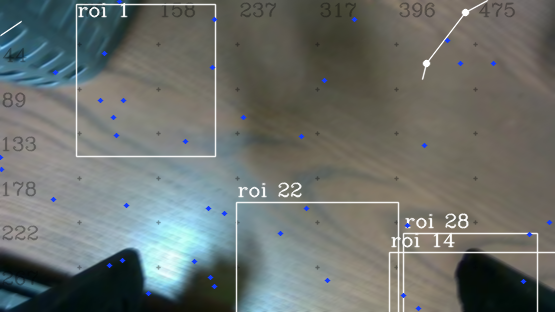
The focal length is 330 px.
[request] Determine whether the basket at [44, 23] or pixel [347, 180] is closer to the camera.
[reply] the basket at [44, 23]
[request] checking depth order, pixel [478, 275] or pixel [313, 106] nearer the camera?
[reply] pixel [478, 275]
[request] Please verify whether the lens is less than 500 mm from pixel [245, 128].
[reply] yes
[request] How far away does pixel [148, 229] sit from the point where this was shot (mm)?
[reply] 319 mm
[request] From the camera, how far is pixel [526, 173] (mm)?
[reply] 385 mm
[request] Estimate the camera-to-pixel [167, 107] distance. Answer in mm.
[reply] 325 mm
